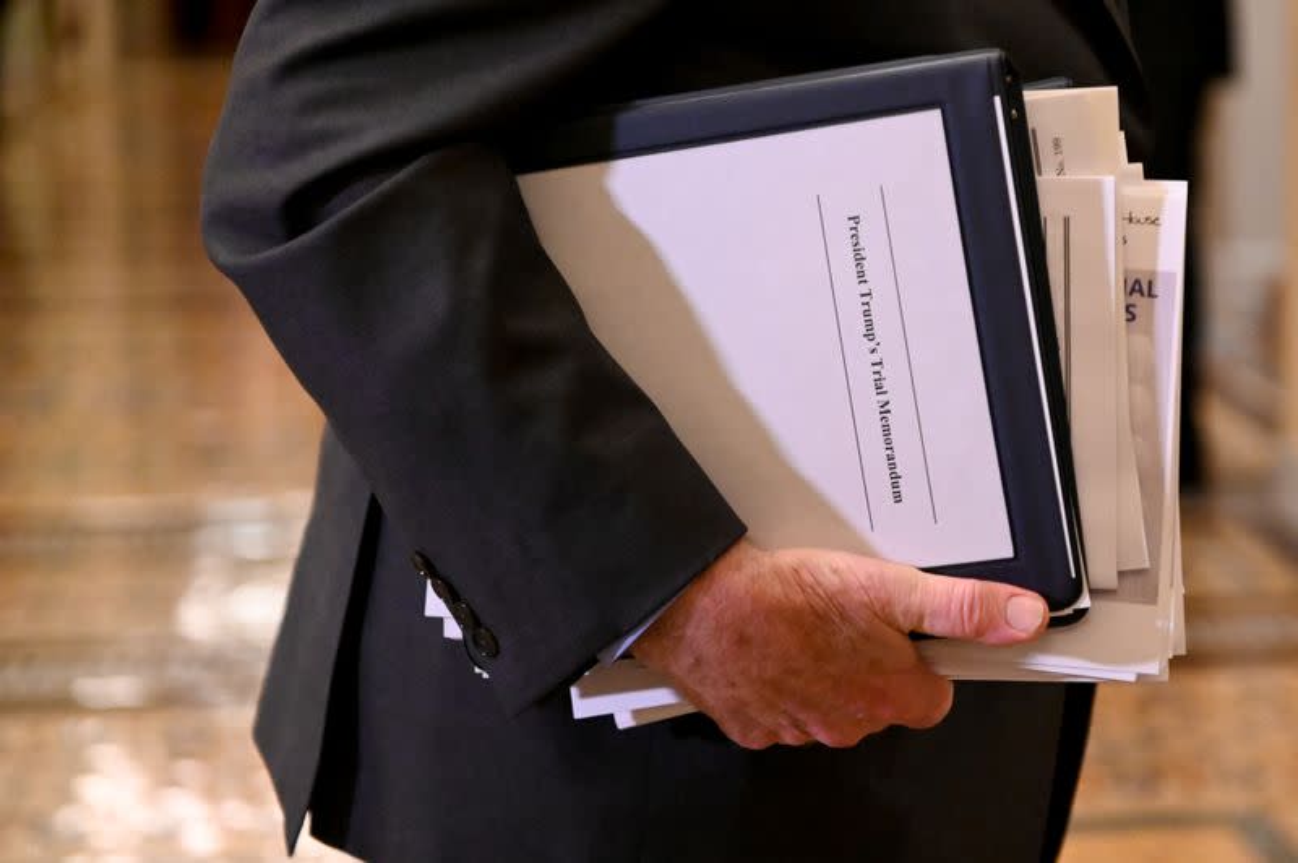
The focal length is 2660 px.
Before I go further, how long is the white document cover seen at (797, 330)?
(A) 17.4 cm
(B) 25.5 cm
B
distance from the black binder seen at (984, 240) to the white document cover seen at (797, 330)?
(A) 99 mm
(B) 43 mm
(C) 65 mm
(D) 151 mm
A
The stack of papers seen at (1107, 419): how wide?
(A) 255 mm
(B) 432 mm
A
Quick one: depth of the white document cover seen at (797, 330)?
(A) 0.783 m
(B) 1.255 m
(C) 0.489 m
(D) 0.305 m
B
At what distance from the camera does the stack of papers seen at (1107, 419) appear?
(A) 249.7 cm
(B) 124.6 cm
B
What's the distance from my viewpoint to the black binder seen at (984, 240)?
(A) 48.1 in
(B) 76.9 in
A
